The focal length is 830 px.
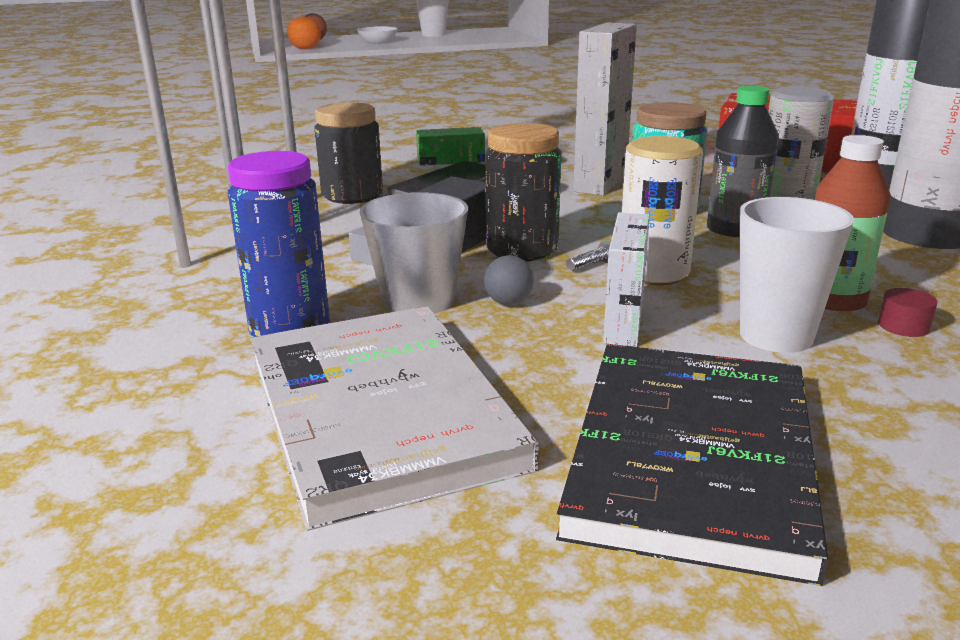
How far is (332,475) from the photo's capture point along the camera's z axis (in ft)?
1.54

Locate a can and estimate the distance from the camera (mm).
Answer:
(667, 201), 716 mm

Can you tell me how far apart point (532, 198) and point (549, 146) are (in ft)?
0.16

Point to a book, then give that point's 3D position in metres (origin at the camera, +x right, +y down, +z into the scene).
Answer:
(385, 415), at (-0.060, 0.060, 0.526)

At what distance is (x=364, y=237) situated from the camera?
31.38 inches

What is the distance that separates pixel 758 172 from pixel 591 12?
2.07 meters

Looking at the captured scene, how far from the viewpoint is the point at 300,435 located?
507 mm

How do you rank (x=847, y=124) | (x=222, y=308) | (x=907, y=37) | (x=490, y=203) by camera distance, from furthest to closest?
(x=847, y=124), (x=907, y=37), (x=490, y=203), (x=222, y=308)

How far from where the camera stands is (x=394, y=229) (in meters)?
0.66

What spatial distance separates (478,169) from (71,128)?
71.8 centimetres

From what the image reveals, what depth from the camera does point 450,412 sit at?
0.53 m

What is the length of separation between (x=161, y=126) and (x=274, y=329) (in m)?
0.24

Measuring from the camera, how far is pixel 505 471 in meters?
0.50

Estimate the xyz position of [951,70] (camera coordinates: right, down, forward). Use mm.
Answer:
(431, -228, 762)

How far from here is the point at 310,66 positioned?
1.84 metres

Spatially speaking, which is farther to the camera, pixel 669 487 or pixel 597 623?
pixel 669 487

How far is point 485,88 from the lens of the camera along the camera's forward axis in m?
1.59

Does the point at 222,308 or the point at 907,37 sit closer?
the point at 222,308

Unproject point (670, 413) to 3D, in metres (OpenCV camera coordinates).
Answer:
(0.121, 0.060, 0.530)
